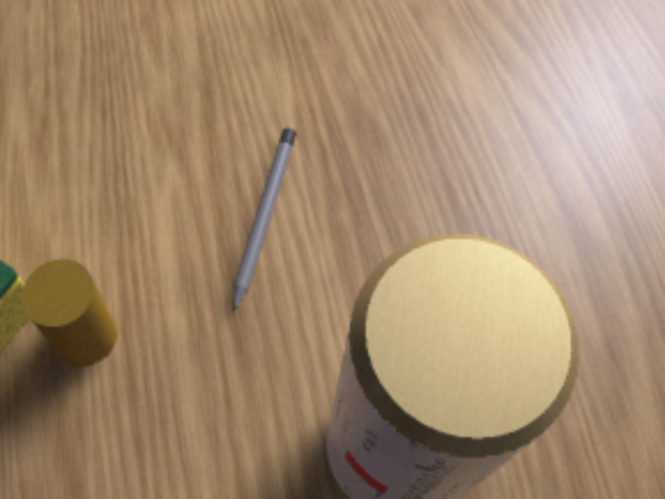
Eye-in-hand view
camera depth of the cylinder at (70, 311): 11in
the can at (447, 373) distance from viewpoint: 7in
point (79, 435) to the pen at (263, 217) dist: 5in
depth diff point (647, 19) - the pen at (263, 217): 4in
